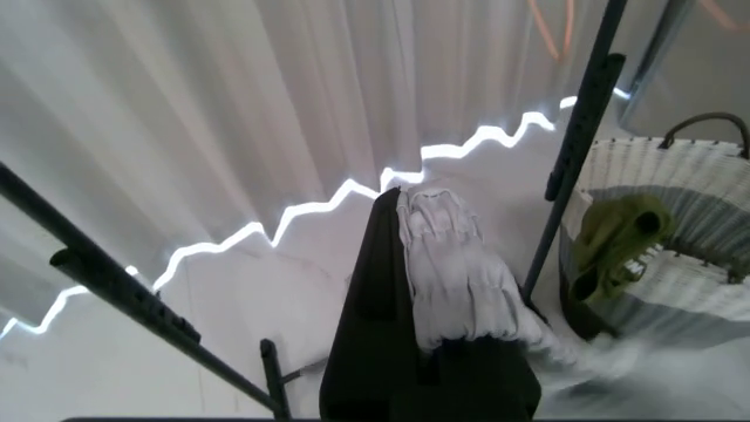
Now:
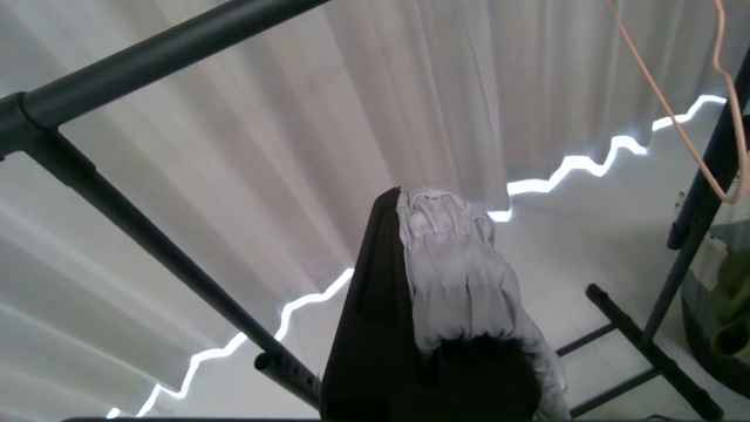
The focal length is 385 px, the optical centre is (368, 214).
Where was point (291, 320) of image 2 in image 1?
[180, 266]
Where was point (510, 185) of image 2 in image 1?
[424, 149]
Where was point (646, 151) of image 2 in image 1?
[553, 127]
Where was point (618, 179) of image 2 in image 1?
[525, 151]
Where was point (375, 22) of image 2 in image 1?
out of view
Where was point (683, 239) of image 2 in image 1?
[557, 190]
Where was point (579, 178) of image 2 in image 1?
[490, 148]
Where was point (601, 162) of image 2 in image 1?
[512, 134]
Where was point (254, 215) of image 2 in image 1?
[136, 139]
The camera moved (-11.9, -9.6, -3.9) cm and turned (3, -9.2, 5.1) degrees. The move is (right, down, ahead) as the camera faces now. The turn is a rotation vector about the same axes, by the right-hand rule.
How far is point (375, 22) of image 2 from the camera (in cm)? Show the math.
In image 1: out of view, so can't triangulate
Depth by eye ≈ 89.9 cm
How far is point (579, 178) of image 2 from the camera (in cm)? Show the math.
In image 1: (490, 148)
Lens distortion: small
With the camera's turn undone = (490, 148) rotated by (-3, 9.2, -5.1) degrees = (555, 151)
Shift in y = 151 - 178 = -27 px
Pixels from centre = 151 - 214 = -63 px
Depth = (focal length * move down - pixels from centre * move ahead) / shift = (385 * (-9.6) - (-63) * (-3.9)) / (-27) = (-3696 - 245.7) / (-27) = -3941.7 / (-27) = 146.0 cm
